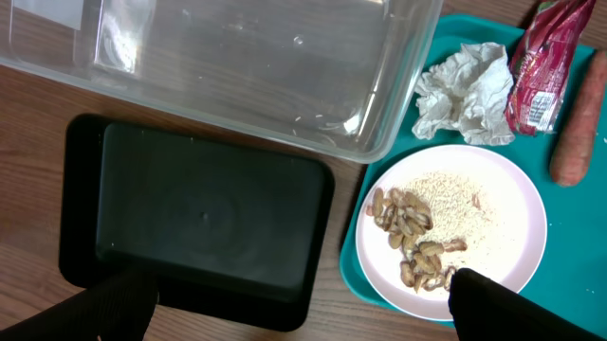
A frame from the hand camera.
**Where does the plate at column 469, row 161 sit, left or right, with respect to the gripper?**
right

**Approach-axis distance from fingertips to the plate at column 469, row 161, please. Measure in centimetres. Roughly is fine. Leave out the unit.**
21

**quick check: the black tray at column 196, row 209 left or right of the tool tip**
left

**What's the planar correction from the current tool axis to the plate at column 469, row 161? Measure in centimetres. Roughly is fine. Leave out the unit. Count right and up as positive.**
16, -5

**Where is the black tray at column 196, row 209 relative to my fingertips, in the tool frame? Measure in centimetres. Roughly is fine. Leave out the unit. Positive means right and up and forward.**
-12, -12, 22

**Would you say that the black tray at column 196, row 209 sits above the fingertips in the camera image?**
yes

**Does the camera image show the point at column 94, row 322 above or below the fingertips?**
below

